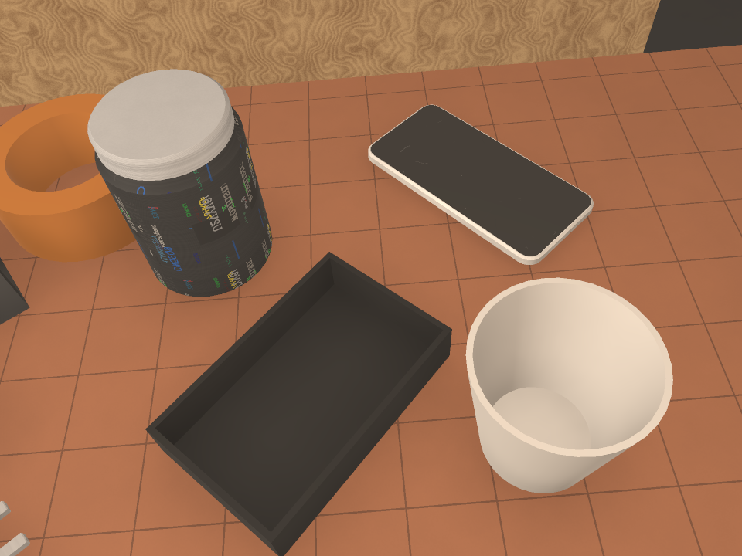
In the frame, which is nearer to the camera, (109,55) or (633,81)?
(633,81)

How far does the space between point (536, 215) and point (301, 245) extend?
0.159m

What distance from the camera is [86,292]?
0.434 m

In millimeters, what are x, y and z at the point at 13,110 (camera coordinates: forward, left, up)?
(546, 294, 138)

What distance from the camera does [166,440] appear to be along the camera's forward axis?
0.339 meters

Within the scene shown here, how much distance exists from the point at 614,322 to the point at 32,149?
40.2 centimetres

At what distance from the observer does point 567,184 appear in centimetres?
45.7

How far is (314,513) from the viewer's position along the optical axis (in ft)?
1.106

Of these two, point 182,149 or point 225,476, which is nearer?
point 182,149

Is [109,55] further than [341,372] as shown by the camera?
Yes

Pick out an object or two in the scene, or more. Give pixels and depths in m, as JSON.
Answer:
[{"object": "jar", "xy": [183, 180], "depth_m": 0.343}]

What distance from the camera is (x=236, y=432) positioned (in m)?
0.369

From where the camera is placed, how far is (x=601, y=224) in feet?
1.462

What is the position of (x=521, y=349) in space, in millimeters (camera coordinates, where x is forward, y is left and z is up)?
(348, -79, -38)

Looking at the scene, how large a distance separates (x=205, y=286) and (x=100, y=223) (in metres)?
0.085

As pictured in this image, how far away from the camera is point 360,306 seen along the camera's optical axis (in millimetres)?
413

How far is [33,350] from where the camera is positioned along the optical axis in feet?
1.346

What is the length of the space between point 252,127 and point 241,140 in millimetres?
163
